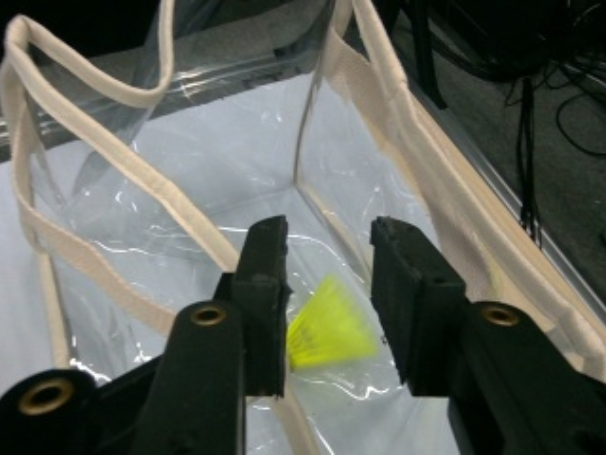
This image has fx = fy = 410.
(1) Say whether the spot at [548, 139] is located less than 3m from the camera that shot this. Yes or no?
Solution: yes
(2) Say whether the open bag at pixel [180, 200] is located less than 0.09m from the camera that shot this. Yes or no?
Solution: no
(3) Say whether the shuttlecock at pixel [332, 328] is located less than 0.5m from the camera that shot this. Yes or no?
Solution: yes
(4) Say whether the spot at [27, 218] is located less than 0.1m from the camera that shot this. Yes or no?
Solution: no
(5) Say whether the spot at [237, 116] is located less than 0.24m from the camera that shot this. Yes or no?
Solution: no
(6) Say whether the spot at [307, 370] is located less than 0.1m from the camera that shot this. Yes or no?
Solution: no
